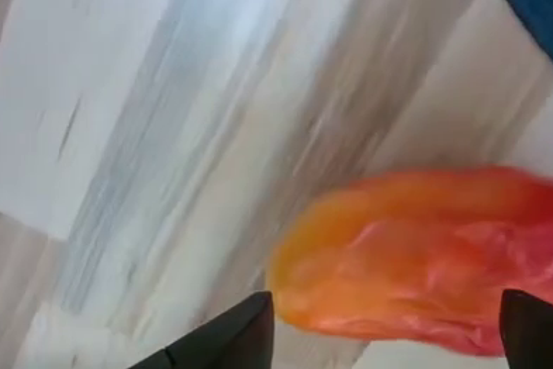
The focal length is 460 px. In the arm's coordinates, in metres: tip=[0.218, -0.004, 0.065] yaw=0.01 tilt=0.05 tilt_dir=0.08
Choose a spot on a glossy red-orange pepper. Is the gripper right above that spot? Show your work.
Glossy red-orange pepper: pixel (401, 255)
Where the gripper would land: (370, 249)
Error right in the image ≈ 0.010 m
Error up in the image ≈ -0.002 m
Image right, in the arm's axes = (cos(yaw), sin(yaw)) = (cos(0.01), sin(0.01)) = (1.000, 0.010)
Image up, in the arm's axes = (-sin(yaw), cos(yaw)) = (-0.010, 1.000)
Move = error right * image right + error up * image up = 0.010 * (1.000, 0.010) + (-0.002) * (-0.010, 1.000) = (0.010, -0.002) m
New position = tip + move = (0.218, -0.004) + (0.010, -0.002) = (0.228, -0.006) m
Length of the move = sqrt(0.010^2 + (-0.002)^2) = 0.010 m
Lined up (within 0.02 m)? 0.010 < 0.02, so yes
